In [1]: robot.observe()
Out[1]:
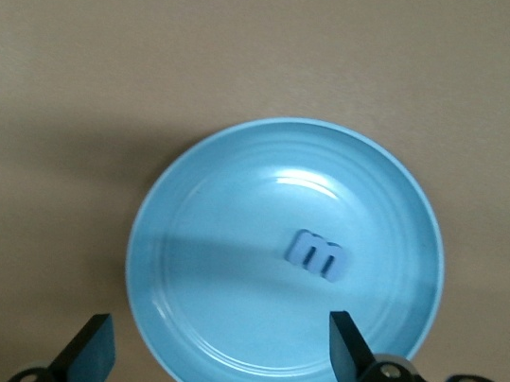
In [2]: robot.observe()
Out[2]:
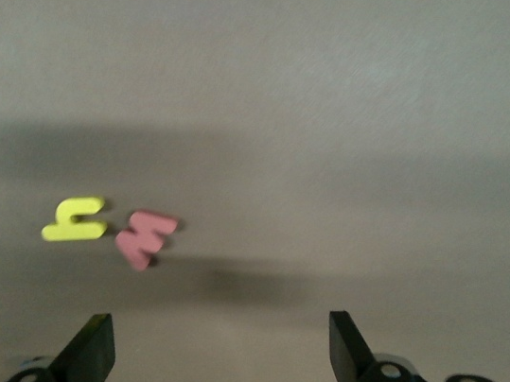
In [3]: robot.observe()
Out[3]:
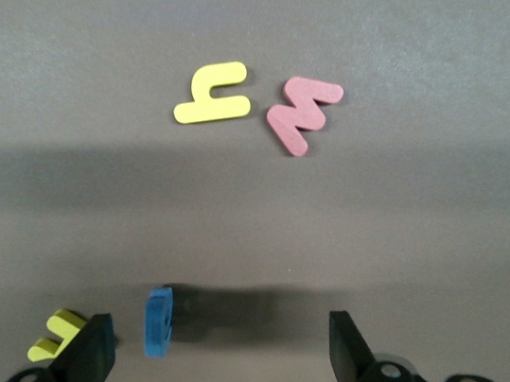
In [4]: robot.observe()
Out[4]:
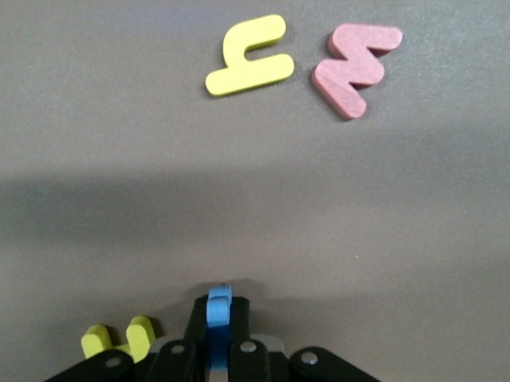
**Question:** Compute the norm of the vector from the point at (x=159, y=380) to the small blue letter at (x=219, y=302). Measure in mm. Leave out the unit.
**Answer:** 46

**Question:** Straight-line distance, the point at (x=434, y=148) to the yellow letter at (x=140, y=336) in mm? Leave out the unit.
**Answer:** 143

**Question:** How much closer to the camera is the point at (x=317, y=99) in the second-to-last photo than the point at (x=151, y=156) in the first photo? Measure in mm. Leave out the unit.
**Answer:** 76

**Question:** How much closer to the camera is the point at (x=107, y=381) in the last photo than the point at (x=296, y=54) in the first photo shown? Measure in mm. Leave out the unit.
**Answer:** 128

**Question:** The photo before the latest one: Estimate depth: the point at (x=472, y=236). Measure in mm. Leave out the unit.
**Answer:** 180

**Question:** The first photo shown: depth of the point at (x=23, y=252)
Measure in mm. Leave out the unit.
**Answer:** 243

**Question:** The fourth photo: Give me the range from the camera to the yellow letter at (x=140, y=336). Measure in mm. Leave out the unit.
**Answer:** 152

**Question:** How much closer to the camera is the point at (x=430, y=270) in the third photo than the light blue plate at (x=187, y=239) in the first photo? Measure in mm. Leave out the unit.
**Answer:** 56

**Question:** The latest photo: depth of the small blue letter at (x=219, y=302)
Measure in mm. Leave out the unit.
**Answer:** 140

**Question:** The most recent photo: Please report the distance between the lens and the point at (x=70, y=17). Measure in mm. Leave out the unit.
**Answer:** 140

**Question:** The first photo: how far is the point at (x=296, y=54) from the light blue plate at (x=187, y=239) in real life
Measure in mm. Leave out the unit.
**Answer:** 137

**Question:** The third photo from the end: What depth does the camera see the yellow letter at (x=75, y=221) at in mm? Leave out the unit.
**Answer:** 203

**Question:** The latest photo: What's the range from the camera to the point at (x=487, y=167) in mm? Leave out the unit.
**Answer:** 148

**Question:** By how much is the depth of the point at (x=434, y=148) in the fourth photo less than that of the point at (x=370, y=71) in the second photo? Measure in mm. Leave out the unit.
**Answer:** 56

